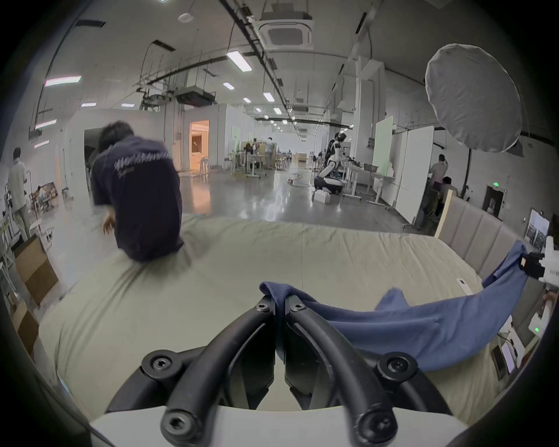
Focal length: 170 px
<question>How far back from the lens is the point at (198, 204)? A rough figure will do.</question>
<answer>about 278 cm</answer>
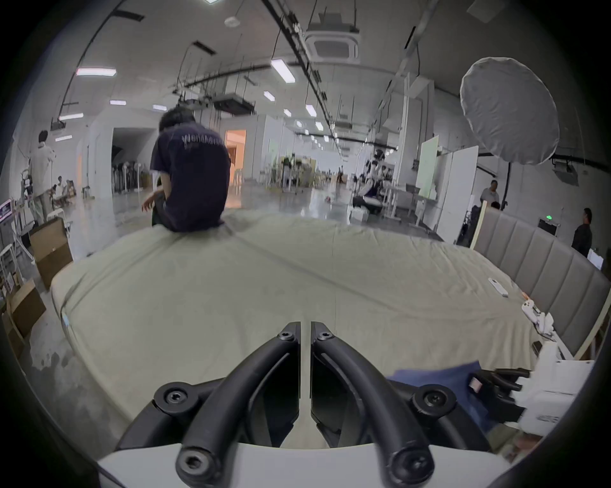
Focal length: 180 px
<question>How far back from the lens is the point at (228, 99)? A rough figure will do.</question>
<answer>about 463 cm</answer>
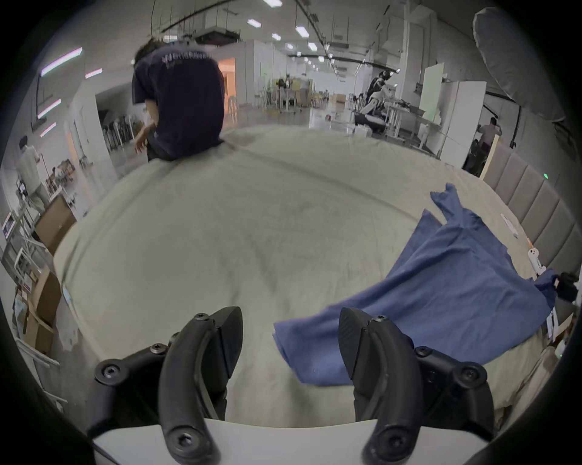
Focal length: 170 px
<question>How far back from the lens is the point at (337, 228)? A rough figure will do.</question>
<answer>about 28 cm</answer>
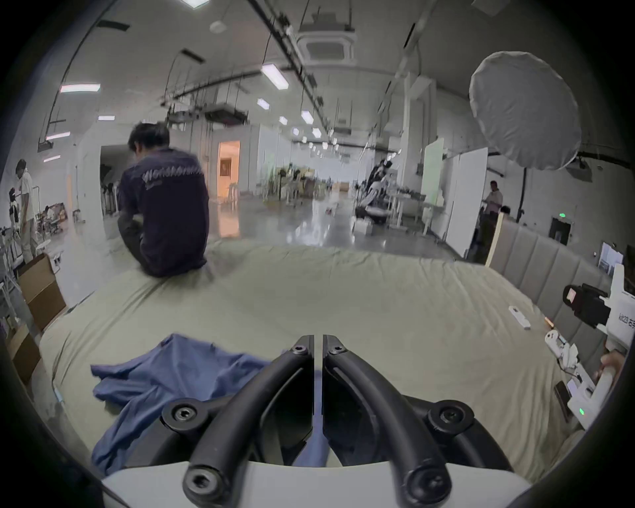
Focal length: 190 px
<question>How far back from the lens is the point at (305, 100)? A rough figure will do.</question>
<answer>about 543 cm</answer>
